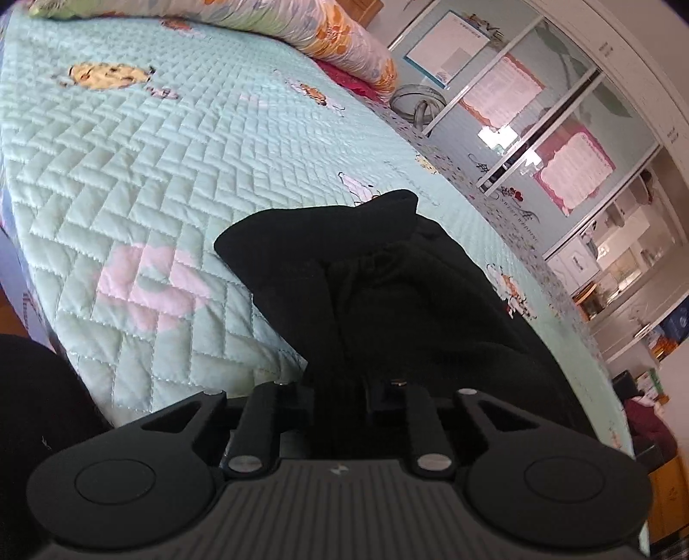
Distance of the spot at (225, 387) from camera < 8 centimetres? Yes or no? no
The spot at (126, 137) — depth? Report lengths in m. It's roughly 0.17 metres from the lens.
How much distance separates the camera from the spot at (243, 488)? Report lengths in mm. I'd estimate 51 millimetres.
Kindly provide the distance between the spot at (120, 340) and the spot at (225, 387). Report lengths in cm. Around 5 centimetres, point to point.
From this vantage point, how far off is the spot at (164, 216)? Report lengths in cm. Somewhere near 15 centimetres.
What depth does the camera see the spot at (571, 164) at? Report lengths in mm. It's 1787 millimetres away.
